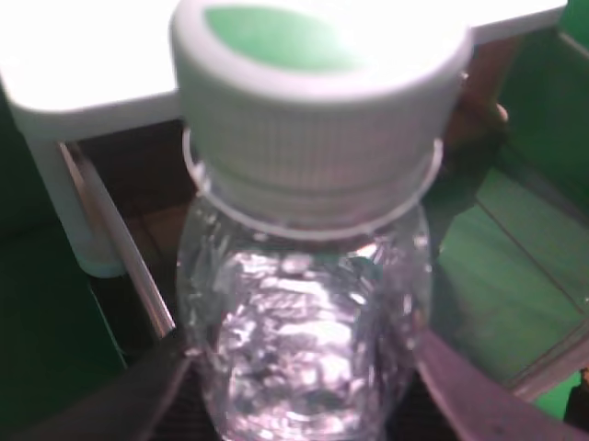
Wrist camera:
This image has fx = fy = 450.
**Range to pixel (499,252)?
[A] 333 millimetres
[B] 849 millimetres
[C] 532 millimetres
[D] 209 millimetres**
[C] 532 millimetres

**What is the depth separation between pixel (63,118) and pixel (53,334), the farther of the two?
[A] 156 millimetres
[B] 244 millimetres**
[B] 244 millimetres

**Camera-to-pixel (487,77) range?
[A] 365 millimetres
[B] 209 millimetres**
[A] 365 millimetres

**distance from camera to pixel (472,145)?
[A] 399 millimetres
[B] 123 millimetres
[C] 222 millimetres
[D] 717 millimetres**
[A] 399 millimetres

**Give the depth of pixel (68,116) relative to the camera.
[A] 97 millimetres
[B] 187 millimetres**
[B] 187 millimetres

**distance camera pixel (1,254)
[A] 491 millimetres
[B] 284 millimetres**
[A] 491 millimetres

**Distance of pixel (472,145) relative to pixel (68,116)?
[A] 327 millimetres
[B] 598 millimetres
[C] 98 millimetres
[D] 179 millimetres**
[A] 327 millimetres

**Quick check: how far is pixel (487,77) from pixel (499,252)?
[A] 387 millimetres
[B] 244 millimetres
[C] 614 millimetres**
[B] 244 millimetres

